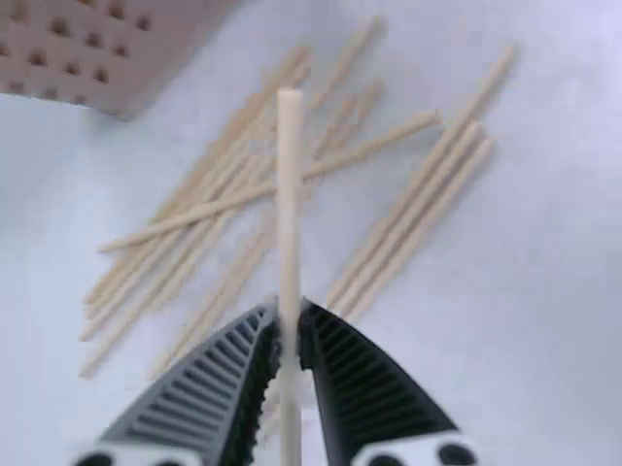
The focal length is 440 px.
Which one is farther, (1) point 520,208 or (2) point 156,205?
(2) point 156,205

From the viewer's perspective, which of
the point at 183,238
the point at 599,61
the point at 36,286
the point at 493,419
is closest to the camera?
the point at 599,61

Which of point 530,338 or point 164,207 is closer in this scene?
point 530,338

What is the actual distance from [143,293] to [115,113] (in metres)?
0.100

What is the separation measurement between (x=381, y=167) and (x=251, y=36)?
9.0 centimetres

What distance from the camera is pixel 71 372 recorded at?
10.89 inches

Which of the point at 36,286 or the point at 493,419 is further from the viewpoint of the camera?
the point at 36,286

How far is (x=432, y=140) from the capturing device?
0.197 meters

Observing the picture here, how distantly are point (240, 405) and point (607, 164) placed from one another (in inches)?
6.80

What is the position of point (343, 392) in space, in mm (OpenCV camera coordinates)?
(7, 34, 95)

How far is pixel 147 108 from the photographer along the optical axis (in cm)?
23.4

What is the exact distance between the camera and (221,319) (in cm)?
23.9

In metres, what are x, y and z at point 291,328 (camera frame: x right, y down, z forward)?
(-0.006, 0.027, 0.127)

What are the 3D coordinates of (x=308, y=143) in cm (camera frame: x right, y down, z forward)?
(-0.2, -4.4, 21.3)

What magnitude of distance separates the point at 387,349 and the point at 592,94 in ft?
0.463

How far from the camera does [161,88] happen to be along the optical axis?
0.737 feet

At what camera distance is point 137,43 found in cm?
18.3

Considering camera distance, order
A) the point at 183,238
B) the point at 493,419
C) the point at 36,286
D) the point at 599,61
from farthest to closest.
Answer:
1. the point at 36,286
2. the point at 183,238
3. the point at 493,419
4. the point at 599,61

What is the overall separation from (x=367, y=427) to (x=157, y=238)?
18.8 centimetres

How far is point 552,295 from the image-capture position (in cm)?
19.1

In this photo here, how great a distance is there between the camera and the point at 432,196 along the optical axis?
0.199m

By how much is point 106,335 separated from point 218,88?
0.160 meters

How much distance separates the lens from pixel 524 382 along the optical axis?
19.8cm
